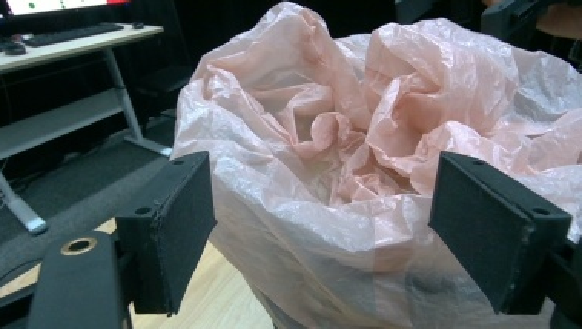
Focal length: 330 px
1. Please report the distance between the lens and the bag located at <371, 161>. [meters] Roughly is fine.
0.20
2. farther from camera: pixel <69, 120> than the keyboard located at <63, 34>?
Yep
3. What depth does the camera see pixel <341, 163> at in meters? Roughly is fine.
0.21
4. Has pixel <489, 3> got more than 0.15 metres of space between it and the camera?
Yep
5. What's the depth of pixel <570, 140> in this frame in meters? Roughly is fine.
0.17
